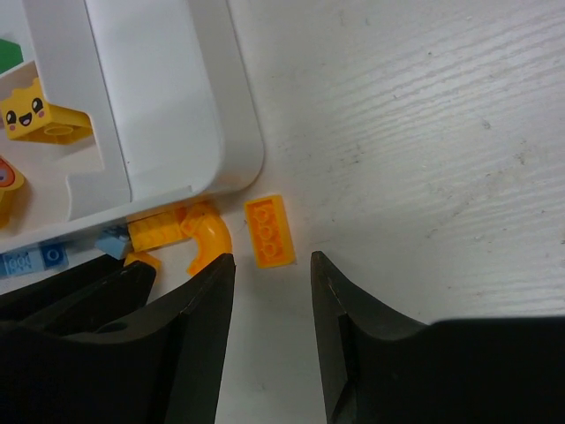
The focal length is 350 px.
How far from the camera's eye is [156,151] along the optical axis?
0.182 metres

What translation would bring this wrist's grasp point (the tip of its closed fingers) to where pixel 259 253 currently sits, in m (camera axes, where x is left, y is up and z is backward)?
(0.006, 0.001, -0.017)

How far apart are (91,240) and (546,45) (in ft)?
0.787

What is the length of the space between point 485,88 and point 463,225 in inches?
2.14

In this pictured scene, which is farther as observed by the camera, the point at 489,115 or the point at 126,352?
the point at 489,115

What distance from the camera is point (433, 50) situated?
13.9cm

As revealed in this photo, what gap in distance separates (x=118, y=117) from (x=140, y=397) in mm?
166

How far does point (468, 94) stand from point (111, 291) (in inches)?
6.89

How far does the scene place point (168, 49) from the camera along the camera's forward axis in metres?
0.173

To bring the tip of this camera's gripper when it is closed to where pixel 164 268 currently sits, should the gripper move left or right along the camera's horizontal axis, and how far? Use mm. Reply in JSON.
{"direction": "left", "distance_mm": 61}

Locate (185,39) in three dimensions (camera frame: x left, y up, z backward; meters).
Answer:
(0.048, 0.086, -0.170)

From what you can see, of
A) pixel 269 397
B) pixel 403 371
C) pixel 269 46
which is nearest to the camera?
pixel 403 371

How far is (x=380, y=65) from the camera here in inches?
5.74

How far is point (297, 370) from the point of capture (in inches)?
6.81

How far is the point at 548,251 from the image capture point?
13.4 centimetres

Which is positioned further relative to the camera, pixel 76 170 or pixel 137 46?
pixel 76 170

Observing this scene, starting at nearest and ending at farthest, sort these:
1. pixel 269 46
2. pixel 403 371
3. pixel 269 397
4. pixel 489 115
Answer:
pixel 403 371
pixel 489 115
pixel 269 46
pixel 269 397

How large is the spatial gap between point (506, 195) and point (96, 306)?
7.02 inches

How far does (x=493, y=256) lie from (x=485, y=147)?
4.4cm

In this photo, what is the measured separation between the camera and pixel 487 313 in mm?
143

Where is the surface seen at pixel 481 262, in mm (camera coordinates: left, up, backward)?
(-81, -20, -142)

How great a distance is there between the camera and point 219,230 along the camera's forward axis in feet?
0.565

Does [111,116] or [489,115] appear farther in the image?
[111,116]

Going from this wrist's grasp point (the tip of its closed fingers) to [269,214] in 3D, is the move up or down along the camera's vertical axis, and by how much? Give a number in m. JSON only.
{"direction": "up", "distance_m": 0.019}

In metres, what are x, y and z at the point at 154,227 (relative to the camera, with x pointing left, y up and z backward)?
(0.067, -0.007, -0.181)

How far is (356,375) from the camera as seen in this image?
0.058 meters

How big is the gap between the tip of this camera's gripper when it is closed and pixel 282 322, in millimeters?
42
